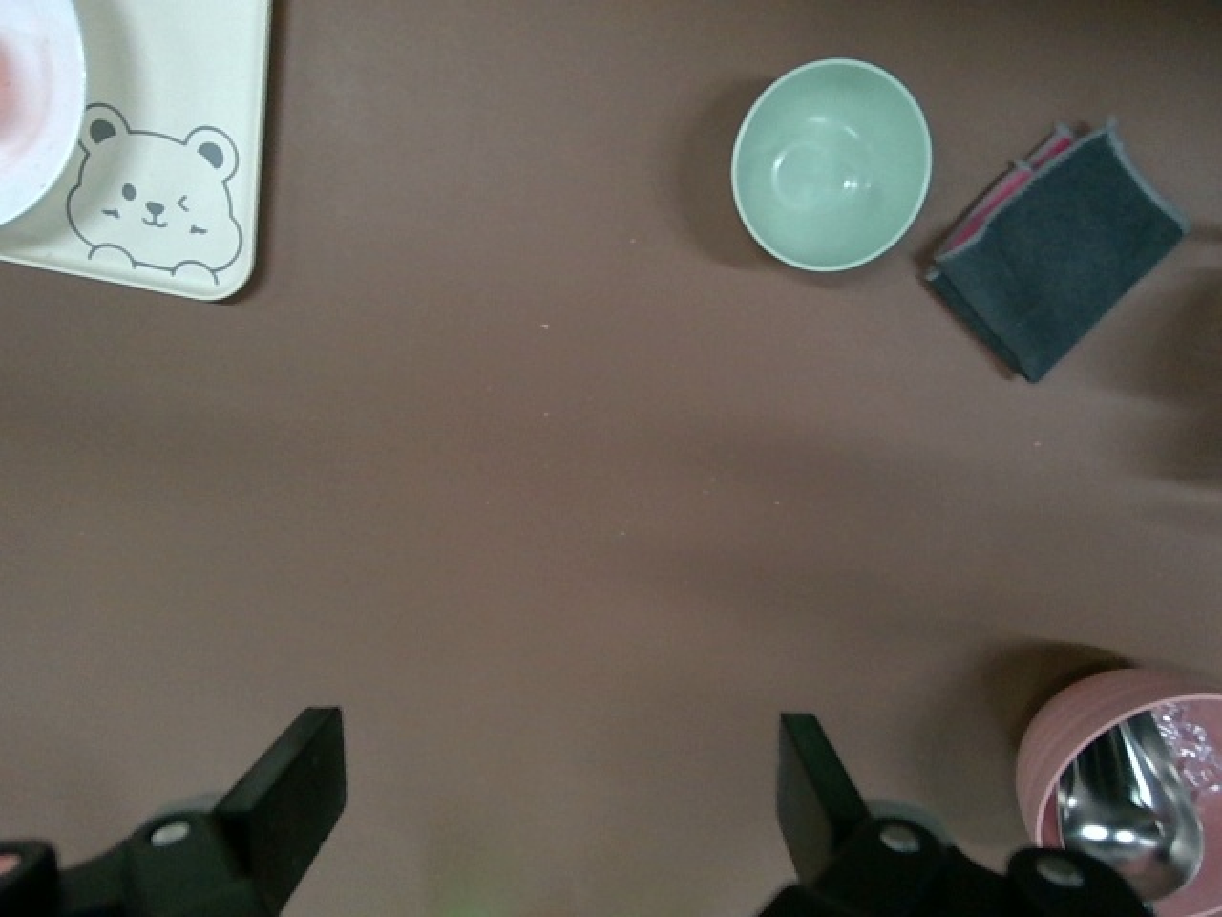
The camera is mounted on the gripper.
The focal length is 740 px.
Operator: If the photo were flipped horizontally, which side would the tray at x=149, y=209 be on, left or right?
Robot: Right
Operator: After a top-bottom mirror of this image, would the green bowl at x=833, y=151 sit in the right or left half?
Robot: Right
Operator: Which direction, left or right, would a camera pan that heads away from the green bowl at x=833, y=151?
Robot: Left
